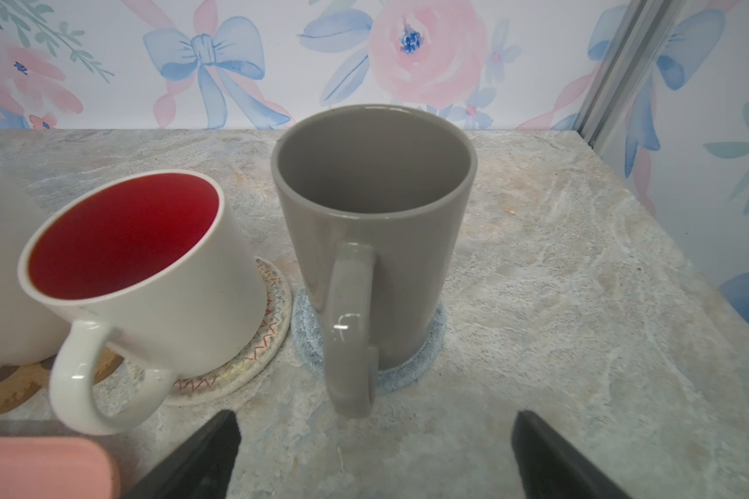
Work out whether, in its camera frame, the gripper shifts up or down to point straight at the grey mug at pixel column 373, row 167. -> up
how much do we translate the arm in the plane perpendicular to the gripper's axis to target the pink tray at pixel column 46, row 478 -> left by 17 centimetres; down by 7 centimetres
Give the distance from the end effector fingertips to the plain cream mug at pixel column 135, row 241. -> 18 centimetres
How far must I push the gripper forward so the fingertips line up with the grey mug at pixel column 373, row 167? -> 10 centimetres
